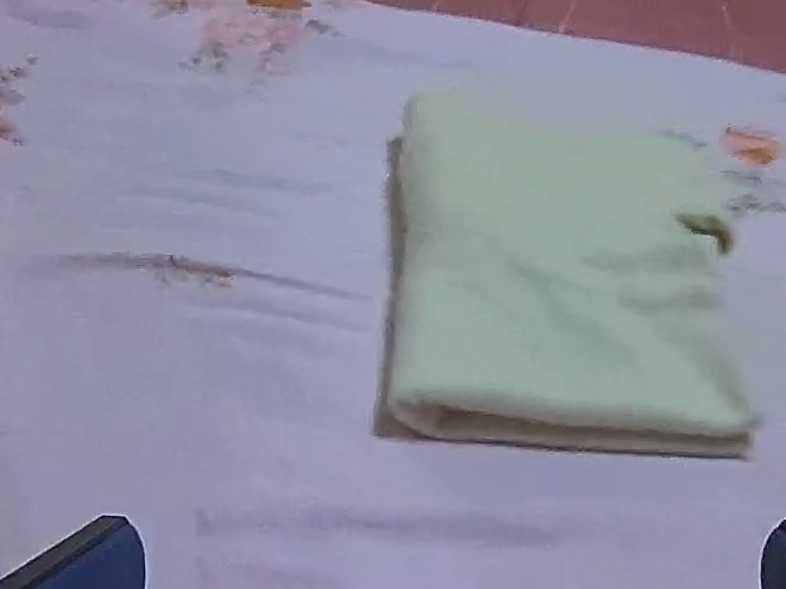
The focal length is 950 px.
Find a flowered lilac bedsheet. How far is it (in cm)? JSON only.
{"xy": [59, 255], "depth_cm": 52.5}
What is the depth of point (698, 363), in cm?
49.3
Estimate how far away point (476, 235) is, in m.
0.539
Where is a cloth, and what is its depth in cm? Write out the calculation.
Pixel: (557, 312)
Edge pixels: (403, 265), (719, 281)
Size in pixels = √((719 - 403)² + (281 - 265)²) = 316 px
Physical size ≈ 17.8 cm
Distance = focal length · physical size / size in pixels = 950 · 17.8 / 316 = 53.5 cm
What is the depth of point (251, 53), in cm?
73.7
